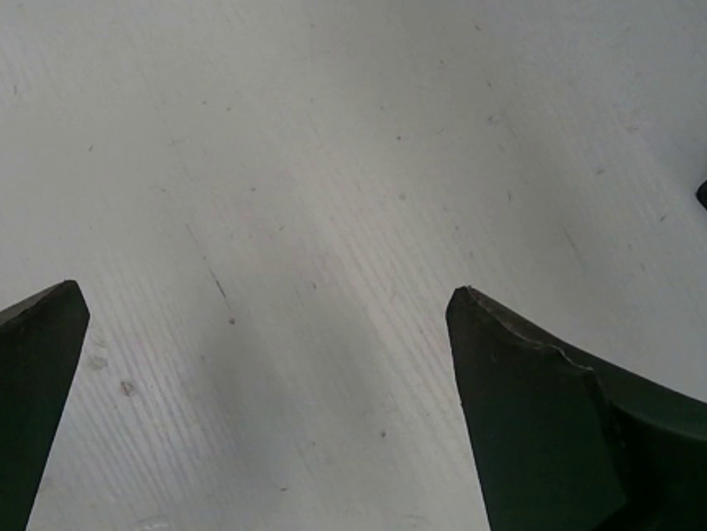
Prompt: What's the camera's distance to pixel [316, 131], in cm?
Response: approximately 25.6 cm

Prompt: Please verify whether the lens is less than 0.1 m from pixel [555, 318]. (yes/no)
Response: no

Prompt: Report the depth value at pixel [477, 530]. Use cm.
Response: approximately 25.3 cm

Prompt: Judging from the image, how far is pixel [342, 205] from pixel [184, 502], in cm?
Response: approximately 13.0 cm

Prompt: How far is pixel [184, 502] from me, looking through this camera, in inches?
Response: approximately 9.6 in

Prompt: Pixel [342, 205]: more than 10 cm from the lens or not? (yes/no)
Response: yes

